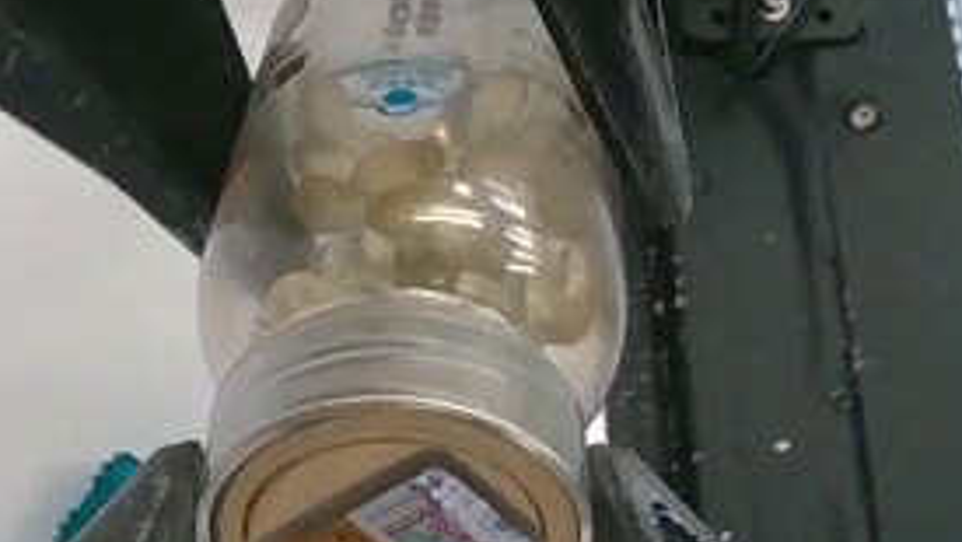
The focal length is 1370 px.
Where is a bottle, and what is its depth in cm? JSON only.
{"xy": [411, 274], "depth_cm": 14.3}
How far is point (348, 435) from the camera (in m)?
0.131
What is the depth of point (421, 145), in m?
0.151
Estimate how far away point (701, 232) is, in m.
0.494
